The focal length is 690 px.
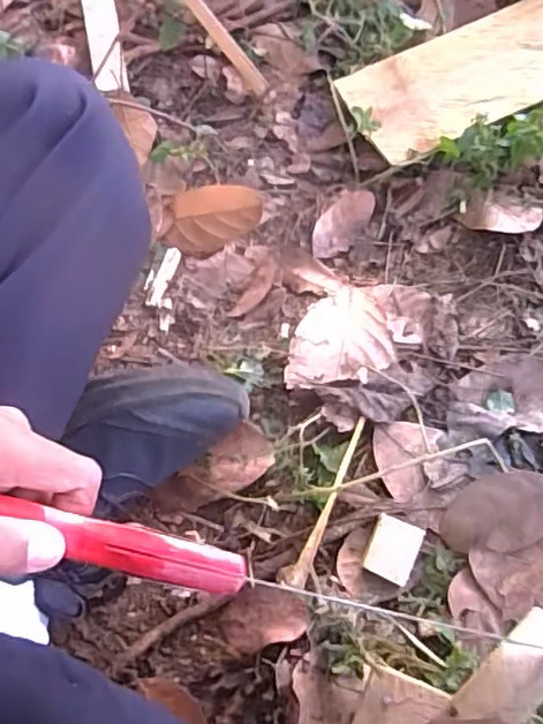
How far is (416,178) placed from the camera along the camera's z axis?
0.613 m

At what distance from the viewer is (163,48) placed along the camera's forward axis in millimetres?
709

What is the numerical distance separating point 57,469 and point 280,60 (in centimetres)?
54.2

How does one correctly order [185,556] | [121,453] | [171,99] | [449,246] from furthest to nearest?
[171,99] → [449,246] → [121,453] → [185,556]

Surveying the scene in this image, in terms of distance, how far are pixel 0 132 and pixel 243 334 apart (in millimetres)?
260

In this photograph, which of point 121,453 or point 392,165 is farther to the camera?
point 392,165

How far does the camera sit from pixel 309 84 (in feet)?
2.209

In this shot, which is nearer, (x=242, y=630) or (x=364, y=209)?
(x=242, y=630)

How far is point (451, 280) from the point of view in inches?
22.53

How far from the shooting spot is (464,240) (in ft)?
1.917

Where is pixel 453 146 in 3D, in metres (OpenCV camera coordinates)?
(0.155, -0.183, 0.580)

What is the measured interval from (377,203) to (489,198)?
9.7 cm

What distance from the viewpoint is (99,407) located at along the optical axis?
17.61 inches

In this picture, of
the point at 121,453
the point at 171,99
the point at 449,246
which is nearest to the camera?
the point at 121,453

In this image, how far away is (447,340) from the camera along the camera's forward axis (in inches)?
21.02

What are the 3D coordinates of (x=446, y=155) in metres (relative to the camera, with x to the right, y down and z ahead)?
(0.154, -0.182, 0.602)

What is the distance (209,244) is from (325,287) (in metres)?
0.112

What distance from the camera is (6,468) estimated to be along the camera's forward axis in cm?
27.6

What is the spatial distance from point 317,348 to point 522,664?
26.2 centimetres

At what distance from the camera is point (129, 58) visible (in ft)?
2.333

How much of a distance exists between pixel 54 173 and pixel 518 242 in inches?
15.08

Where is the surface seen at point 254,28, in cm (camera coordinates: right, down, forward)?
(-1.8, -34.6, 71.1)
